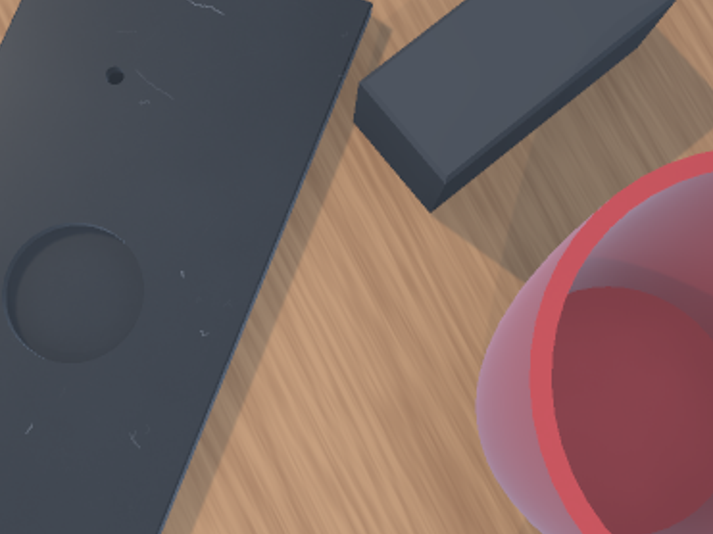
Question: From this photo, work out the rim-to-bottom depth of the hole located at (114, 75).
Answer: about 0.4 centimeters

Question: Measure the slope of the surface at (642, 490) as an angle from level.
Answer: about 0°

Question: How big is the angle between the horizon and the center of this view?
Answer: about 81°

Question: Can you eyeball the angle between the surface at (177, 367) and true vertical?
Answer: about 90°

